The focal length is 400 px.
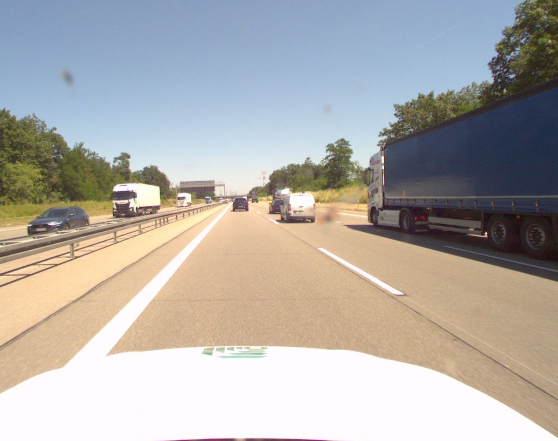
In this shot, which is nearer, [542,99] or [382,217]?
[542,99]

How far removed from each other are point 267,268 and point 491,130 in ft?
24.6

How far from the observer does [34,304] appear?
18.5 ft

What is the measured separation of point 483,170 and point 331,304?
27.0 feet

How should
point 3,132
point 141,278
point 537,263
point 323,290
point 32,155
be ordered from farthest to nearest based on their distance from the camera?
1. point 32,155
2. point 3,132
3. point 537,263
4. point 141,278
5. point 323,290

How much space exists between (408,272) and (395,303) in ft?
8.87

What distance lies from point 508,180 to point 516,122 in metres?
1.45

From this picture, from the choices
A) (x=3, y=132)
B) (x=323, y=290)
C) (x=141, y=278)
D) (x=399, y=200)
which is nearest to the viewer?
(x=323, y=290)

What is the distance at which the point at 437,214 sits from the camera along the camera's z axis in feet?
51.5

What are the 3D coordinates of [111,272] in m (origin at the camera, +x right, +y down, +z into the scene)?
(-3.65, 1.10, 8.33)

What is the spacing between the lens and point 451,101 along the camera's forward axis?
51.1 meters

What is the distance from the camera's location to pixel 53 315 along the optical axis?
508 centimetres

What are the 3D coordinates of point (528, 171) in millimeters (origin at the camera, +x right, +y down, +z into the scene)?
(5819, -1201, 10351)

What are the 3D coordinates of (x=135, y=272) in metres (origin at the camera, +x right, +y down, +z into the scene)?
(-3.08, 1.09, 8.22)

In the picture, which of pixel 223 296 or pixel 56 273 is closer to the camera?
pixel 223 296

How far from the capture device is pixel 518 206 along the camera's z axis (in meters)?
10.7

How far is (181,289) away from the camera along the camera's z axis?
22.0 ft

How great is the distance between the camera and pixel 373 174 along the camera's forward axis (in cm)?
2059

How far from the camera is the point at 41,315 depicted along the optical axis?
16.7 feet

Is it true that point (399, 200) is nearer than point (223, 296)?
No

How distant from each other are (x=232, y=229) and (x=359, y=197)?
120 feet

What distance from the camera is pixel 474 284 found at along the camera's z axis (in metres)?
7.45

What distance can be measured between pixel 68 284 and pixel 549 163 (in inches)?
410
